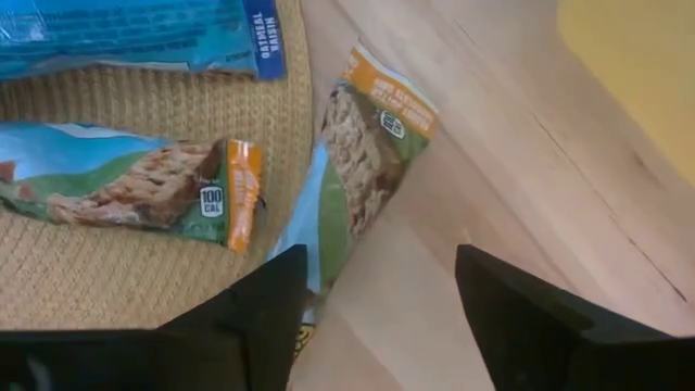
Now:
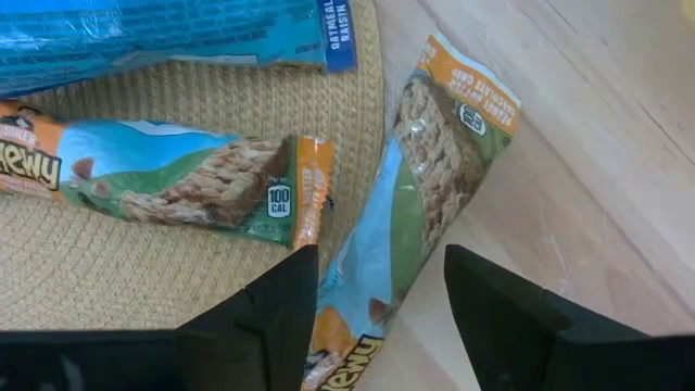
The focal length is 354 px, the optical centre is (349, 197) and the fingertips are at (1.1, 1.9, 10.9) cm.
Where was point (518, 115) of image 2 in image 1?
[435, 121]
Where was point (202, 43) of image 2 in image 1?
[130, 50]
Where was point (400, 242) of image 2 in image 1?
[328, 236]
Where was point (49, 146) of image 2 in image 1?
out of view
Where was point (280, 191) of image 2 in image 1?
[212, 192]
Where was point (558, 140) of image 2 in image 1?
[468, 144]
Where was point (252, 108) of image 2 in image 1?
[186, 112]
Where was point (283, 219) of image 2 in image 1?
[217, 219]
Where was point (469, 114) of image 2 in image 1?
[389, 119]
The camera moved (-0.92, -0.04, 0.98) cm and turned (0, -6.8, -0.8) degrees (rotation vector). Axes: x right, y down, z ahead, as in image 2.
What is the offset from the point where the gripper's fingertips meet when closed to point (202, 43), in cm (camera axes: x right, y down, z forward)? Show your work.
Same point in image 1: (130, 50)
Lens distortion: small
With the camera's turn undone = (130, 50) rotated by (0, 6.8, 0.8) degrees = (186, 57)
Disparity in x = 186 - 202 = -16 px
Pixels from centre = 186 - 349 = -163 px
Depth = (focal length * move right - pixels from centre * move ahead) / disparity = (354 * (-0.92) - (-163) * 0.98) / (-16) = (-325.68 - (-159.74)) / (-16) = -165.94 / (-16) = 10.4 cm
Right of the camera = (x - centre x) * depth / focal length = (202 - 349) * 10.4 / 354 = -4.3 cm
Down from the camera = (y - centre y) * depth / focal length = (43 - 197) * 10.4 / 354 = -4.5 cm
Offset = (right, down, depth) - fingertips = (-4.3, -4.5, 10.4) - (1.1, 1.9, 10.9) = (-5.4, -6.4, -0.5) cm
Between the fingers? no
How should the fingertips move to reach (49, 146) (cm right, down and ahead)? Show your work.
Same point in image 1: out of view, so can't triangulate
Depth by eye: about 11.1 cm
Right of the camera = (x - centre x) * depth / focal length = (49 - 349) * 11.1 / 354 = -9.4 cm
Down from the camera = (y - centre y) * depth / focal length = (146 - 197) * 11.1 / 354 = -1.6 cm
Offset = (right, down, depth) - fingertips = (-9.4, -1.6, 11.1) - (1.1, 1.9, 10.9) = (-10.5, -3.5, 0.2) cm
Between the fingers? no
